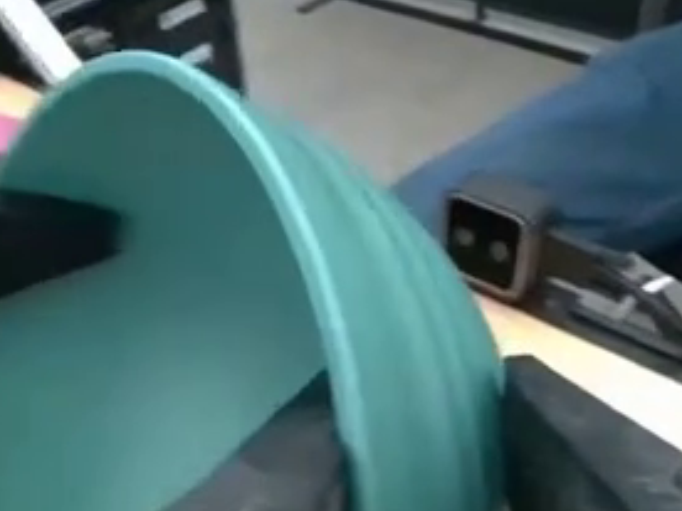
What's the z-distance of the spot at (67,1) from the camera in inches?
Roughly 25.3 inches.
Is the spot at (544,149) nearer to the camera than the spot at (364,144), or the other way round?
The spot at (544,149).
Need depth of the spot at (628,317) from the camera. I need it in inches.
Roughly 13.4 inches.
Need depth of the spot at (418,265) from the camera. I need it in inches.
Roughly 4.0 inches.
What's the z-distance of the spot at (169,40) from the camera in inches?
Roughly 27.7 inches.
Can you tell how far the spot at (675,75) is from the camera in inches?
Roughly 25.8 inches.
